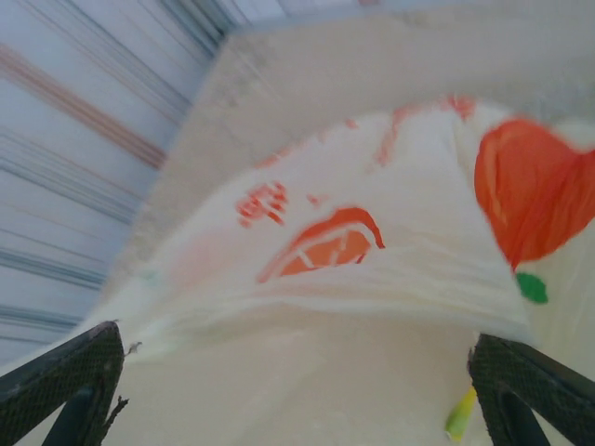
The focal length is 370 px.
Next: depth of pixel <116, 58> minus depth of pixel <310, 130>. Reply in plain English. From the camera, pixel <116, 58> is more distant than pixel <310, 130> by 4.7 in.
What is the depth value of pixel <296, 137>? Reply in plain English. From the lens, pixel <296, 137> is about 17.1 in away.
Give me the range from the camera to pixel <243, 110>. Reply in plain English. From the look of it, pixel <243, 110> is 20.0 in from the camera.
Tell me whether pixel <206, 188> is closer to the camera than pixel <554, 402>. No
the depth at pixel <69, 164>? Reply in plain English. The distance from the camera to pixel <69, 164> is 20.7 in.
